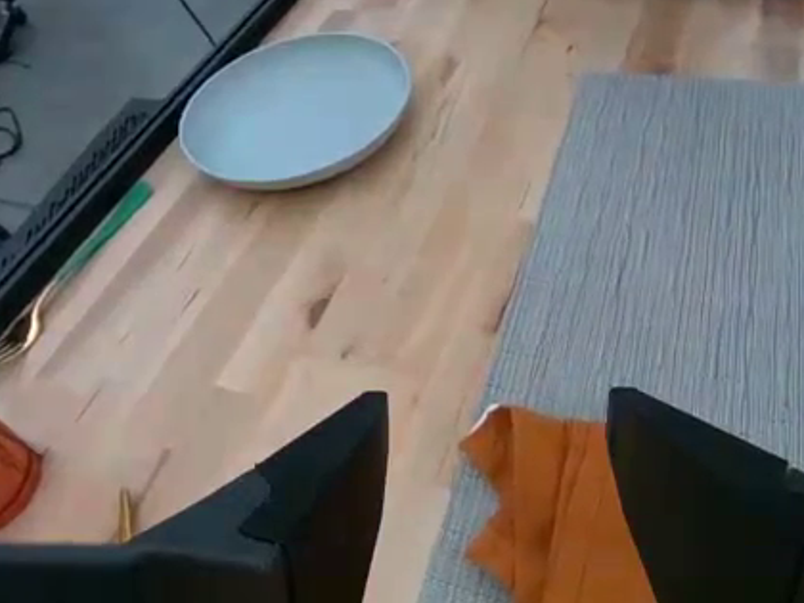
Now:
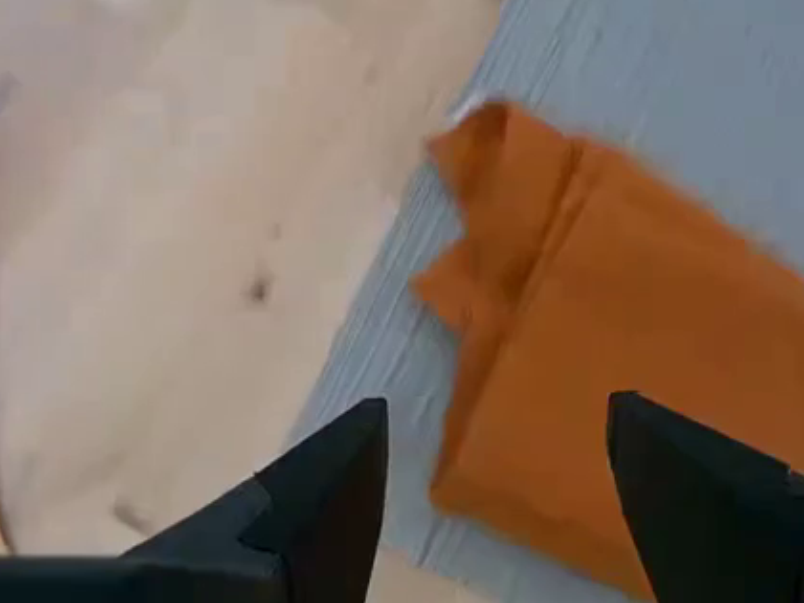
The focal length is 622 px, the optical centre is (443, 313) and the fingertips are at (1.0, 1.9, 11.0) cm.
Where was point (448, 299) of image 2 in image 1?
[497, 561]
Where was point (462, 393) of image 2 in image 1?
out of view
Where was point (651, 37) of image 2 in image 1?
[605, 342]
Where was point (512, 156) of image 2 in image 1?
[521, 445]
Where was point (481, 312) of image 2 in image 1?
[523, 569]
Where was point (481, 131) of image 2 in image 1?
[498, 430]
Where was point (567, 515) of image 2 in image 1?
out of view
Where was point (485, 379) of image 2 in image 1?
out of view
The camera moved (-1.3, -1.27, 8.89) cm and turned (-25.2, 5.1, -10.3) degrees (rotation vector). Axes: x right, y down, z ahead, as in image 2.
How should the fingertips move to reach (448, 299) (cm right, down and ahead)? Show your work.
Same point in image 1: (497, 561)
Lens distortion: small
With the camera's turn undone = (497, 561) rotated by (25.2, -5.1, 10.3) degrees = (421, 277)
Shift in x = 421 − 448 = -27 px
Pixels from centre = 421 − 443 = -22 px
Depth = (focal length × move right − pixels from centre × move ahead) ÷ shift = (622 × (-1.3) − (-22) × 8.89) ÷ (-27) = (-808.6 − (-195.58)) ÷ (-27) = -613.02 ÷ (-27) = 22.7 cm
Right of the camera = (x − centre x) × depth ÷ focal length = (448 − 443) × 22.7 ÷ 622 = 0.2 cm
Down from the camera = (y − centre y) × depth ÷ focal length = (299 − 313) × 22.7 ÷ 622 = -0.5 cm
Offset = (right, down, depth) − fingertips = (0.2, -0.5, 22.7) − (1.0, 1.9, 11.0) = (-0.8, -2.4, 11.7) cm
Would closing now pinch that exact spot? no
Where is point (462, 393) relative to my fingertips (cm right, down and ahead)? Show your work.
Same point in image 1: out of view, so can't triangulate
Depth ≈ 21.9 cm
Right of the camera = (x − centre x) × depth ÷ focal length = (462 − 443) × 21.9 ÷ 622 = 0.7 cm
Down from the camera = (y − centre y) × depth ÷ focal length = (393 − 313) × 21.9 ÷ 622 = 2.8 cm
Offset = (right, down, depth) − fingertips = (0.7, 2.8, 21.9) − (1.0, 1.9, 11.0) = (-0.3, 0.9, 10.9) cm
Would closing now pinch that exact spot? no
